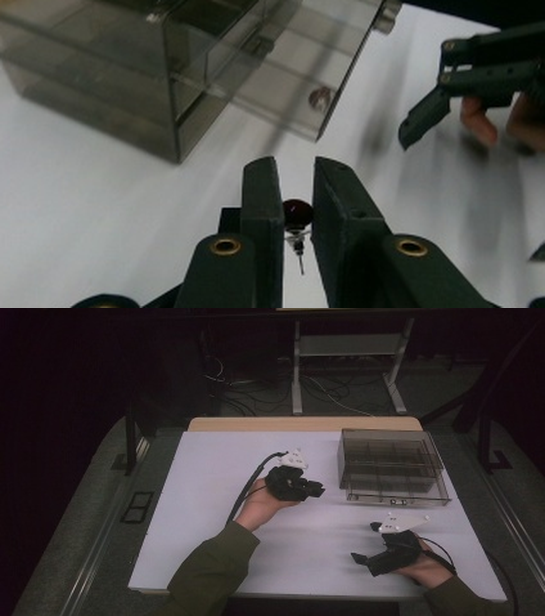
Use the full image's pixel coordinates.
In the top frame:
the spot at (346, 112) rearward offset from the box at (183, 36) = 5 inches
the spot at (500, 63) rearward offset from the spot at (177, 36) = 2 inches
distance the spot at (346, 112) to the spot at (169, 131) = 6 inches
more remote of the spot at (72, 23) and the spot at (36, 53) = the spot at (36, 53)
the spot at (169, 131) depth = 8 inches
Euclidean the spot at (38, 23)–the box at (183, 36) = 3 inches
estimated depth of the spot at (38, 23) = 8 inches
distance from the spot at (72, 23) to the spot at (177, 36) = 2 inches
